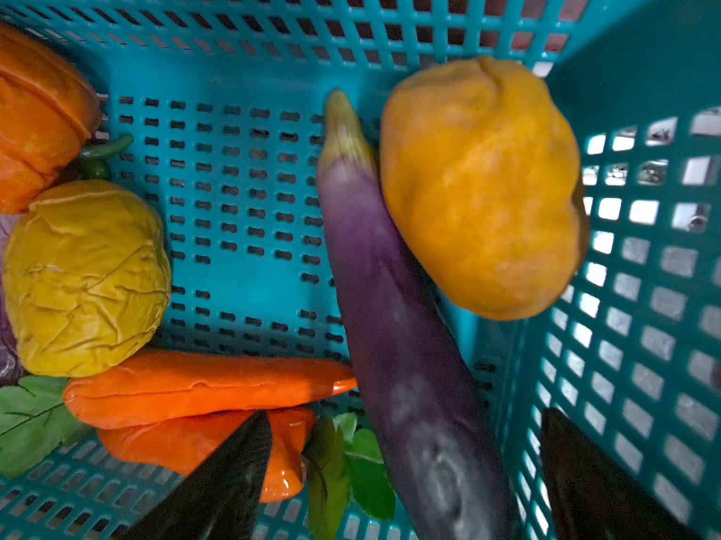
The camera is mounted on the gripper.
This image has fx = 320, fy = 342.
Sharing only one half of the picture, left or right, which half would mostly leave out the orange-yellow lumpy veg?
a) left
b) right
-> a
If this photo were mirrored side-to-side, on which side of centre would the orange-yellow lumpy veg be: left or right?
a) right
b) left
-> b
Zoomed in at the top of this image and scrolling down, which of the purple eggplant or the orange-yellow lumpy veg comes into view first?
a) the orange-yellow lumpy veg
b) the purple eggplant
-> a
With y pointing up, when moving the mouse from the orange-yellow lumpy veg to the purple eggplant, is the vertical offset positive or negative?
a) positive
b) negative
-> b
